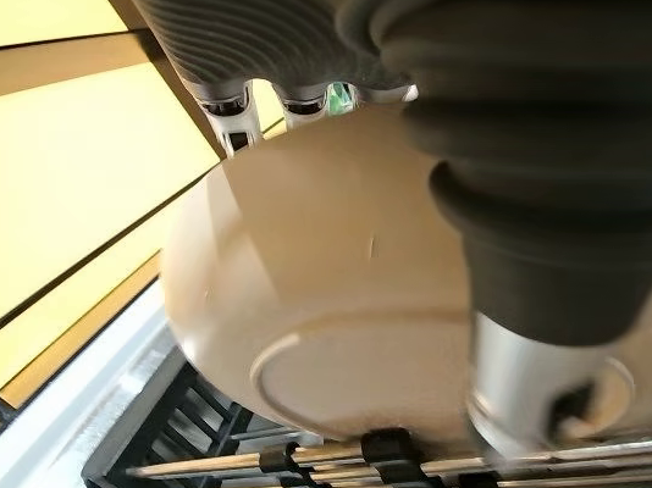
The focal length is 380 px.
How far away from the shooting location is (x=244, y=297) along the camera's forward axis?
0.355 ft

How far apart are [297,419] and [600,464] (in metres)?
0.158

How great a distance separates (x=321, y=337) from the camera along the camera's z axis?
118 millimetres

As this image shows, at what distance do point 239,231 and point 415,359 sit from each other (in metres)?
0.067

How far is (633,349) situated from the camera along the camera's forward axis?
0.084 metres

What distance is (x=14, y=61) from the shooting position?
418 millimetres

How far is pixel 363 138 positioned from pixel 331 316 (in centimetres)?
5.1

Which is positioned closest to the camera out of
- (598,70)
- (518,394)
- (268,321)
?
(598,70)

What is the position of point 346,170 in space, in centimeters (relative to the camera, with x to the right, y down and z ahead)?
(0.5, -1.9, 10.1)

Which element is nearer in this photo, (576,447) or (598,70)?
(598,70)

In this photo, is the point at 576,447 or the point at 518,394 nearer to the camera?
the point at 518,394

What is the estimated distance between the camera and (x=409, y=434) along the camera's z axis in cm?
16.7

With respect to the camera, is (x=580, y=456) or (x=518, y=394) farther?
(x=580, y=456)

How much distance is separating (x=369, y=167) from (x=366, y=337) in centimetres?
5.1

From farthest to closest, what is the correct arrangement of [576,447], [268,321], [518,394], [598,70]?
1. [576,447]
2. [268,321]
3. [518,394]
4. [598,70]

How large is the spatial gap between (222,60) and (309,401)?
129 millimetres

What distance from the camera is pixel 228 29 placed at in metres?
0.085

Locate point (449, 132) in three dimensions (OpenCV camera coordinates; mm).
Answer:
(18, -16, 55)

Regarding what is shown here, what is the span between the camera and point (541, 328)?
2.42 inches

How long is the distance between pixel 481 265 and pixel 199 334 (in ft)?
0.295

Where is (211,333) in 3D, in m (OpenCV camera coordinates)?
(-0.036, 0.028, 0.117)

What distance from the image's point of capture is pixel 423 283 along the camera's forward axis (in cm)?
9.6

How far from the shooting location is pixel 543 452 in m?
0.096
